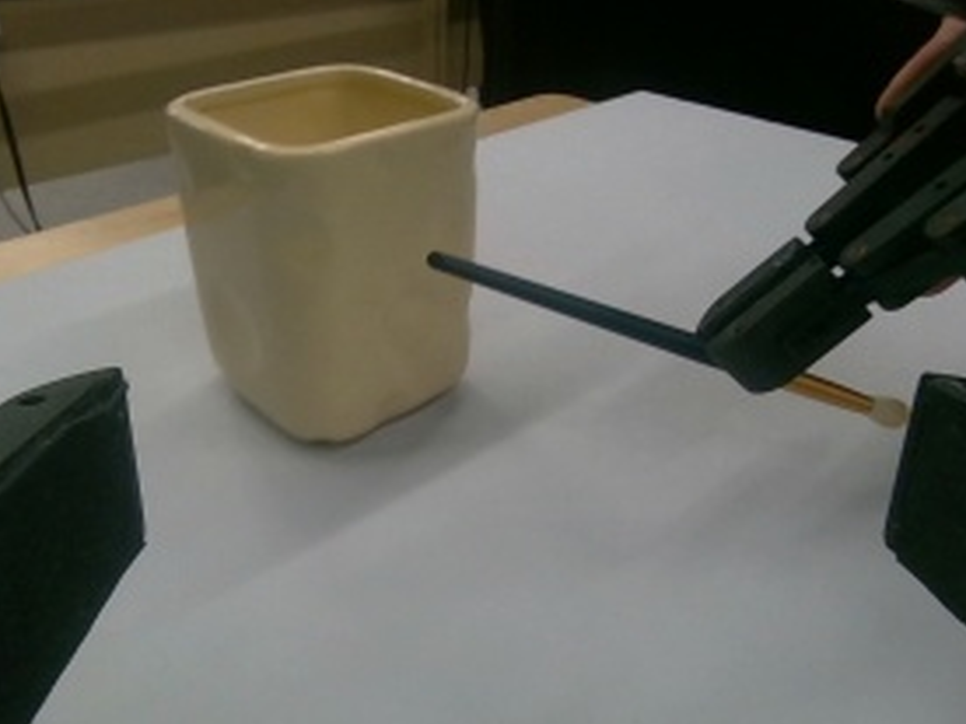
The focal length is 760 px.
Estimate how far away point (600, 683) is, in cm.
20.2
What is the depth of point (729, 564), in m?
0.234
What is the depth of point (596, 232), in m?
0.433
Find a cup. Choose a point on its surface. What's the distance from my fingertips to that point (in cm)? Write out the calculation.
Where the fingertips would meet: at (501, 401), depth ≈ 11.2 cm
Cup: at (323, 152), depth ≈ 21.2 cm
Ahead = object depth − fingertip depth = 21.2 − 11.2 = 10.0 cm
Right of the fingertips ≈ -4.1 cm
Down from the fingertips ≈ -6.8 cm
Distance = √(ahead² + right² + down²) = √(10.0² + (-4.1)² + (-6.8)²) = 12.8 cm
